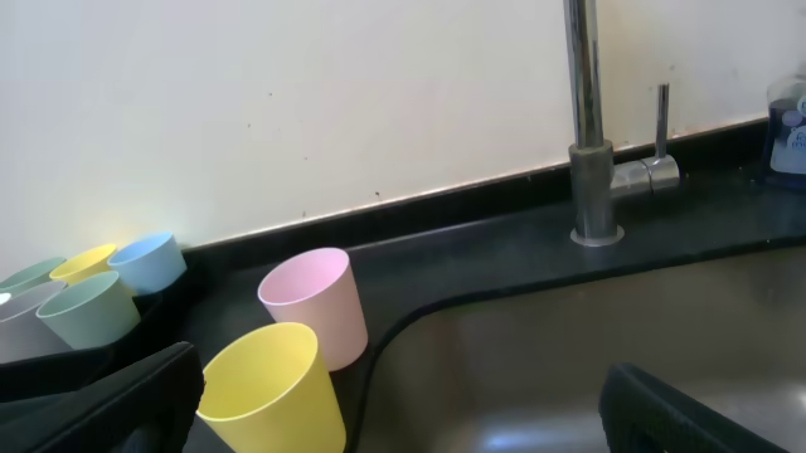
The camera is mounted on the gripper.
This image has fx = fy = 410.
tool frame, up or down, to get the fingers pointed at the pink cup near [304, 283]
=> Down.
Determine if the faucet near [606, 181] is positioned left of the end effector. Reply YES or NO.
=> NO.
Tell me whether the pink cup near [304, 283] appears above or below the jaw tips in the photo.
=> Above.
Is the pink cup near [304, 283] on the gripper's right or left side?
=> Left.
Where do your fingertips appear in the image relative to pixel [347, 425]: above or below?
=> Above.
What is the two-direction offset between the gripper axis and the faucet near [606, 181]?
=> Right: 7.2 inches; down: 2.5 inches.
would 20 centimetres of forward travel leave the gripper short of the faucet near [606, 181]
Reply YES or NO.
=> YES.
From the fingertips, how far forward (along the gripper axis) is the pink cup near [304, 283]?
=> Approx. 8.8 inches.
